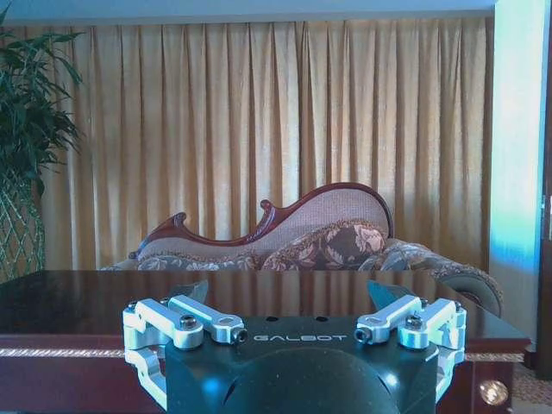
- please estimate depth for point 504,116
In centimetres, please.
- 215.2cm
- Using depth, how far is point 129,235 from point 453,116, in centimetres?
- 281.6cm
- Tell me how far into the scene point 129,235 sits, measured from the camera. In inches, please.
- 110.1in
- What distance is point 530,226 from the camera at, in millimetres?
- 1913mm
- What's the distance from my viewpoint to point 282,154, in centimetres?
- 270.3cm
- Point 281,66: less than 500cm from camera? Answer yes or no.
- Yes
